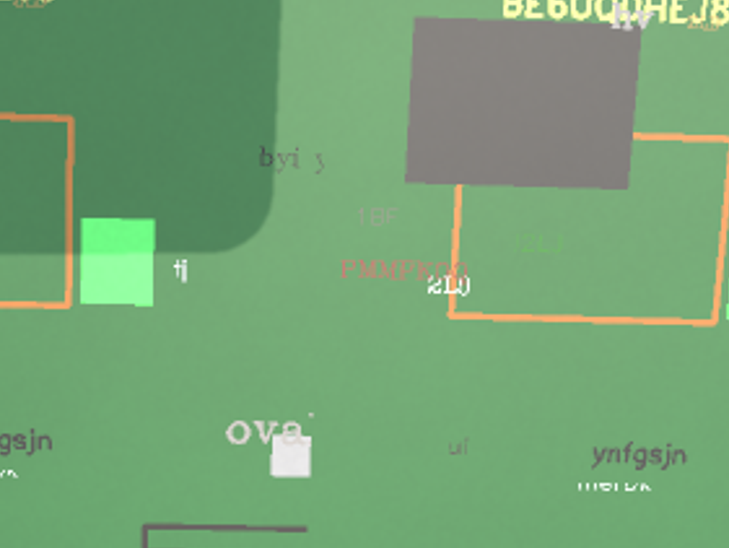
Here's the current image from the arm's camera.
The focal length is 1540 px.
[request] Determine whether the book at 245,409 is located at a distance greater than 29 centimetres from the camera. Return a boolean.
[reply] false
[request] Can you measure point 395,242 to the book at 245,409, in centimeters? Tell me briefly.
[reply] 2 centimetres or so.
[request] Guess how far point 398,50 is from the lens. Measure in centimeters. Tell me briefly.
[reply] Roughly 15 centimetres.
[request] How far is point 284,105 from where the picture was taken, in centimeters? Answer in a sentence.
[reply] I'd say 15 centimetres.
[request] Point 307,188 — depth, in centimeters? Answer in a sentence.
[reply] Its depth is about 15 centimetres.
